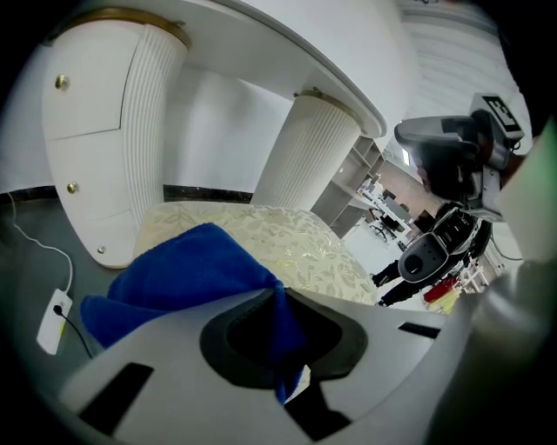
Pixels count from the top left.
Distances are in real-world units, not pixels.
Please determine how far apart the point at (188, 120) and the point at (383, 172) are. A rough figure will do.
It's about 604 cm.

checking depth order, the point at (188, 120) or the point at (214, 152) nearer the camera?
Closer: the point at (188, 120)

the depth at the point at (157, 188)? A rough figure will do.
37 cm, roughly.

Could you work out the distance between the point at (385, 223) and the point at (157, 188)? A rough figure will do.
I get 444 cm.

